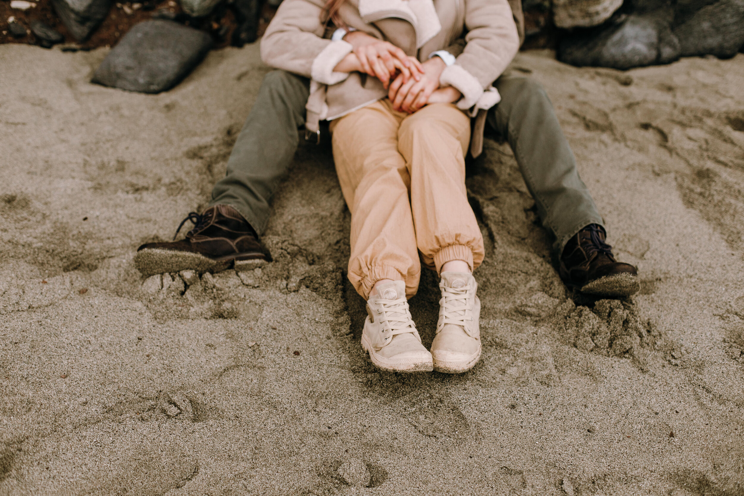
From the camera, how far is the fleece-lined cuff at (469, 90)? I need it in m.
1.161
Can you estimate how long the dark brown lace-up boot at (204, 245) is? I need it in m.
0.272
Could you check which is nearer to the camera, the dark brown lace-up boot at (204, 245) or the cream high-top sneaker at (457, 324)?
cream high-top sneaker
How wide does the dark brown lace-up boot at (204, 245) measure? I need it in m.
0.131
